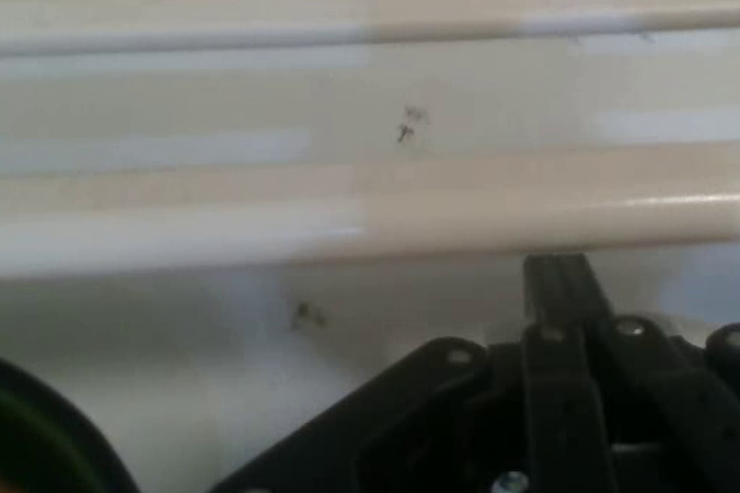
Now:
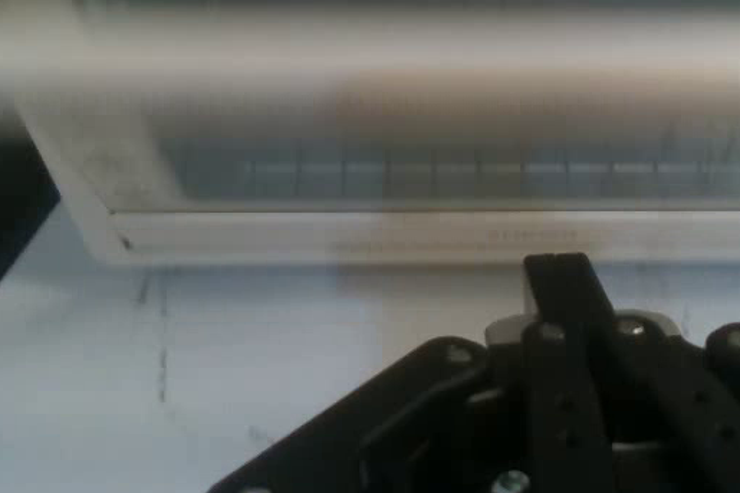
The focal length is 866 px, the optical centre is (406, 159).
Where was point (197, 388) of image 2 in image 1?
out of view
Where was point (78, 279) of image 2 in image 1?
out of view
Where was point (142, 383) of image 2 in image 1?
out of view
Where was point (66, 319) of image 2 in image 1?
out of view
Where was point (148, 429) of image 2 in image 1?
out of view
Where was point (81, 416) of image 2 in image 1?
out of view
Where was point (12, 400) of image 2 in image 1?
out of view
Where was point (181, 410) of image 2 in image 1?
out of view
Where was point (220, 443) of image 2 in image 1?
out of view
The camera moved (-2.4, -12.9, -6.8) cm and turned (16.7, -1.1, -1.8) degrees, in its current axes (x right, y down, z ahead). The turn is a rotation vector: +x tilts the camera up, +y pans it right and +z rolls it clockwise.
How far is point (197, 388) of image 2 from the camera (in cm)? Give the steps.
Same point in image 1: out of view, so can't triangulate
Depth by eye ≈ 43.2 cm
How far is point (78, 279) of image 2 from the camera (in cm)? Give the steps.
Same point in image 1: out of view, so can't triangulate
Depth by eye ≈ 46.2 cm
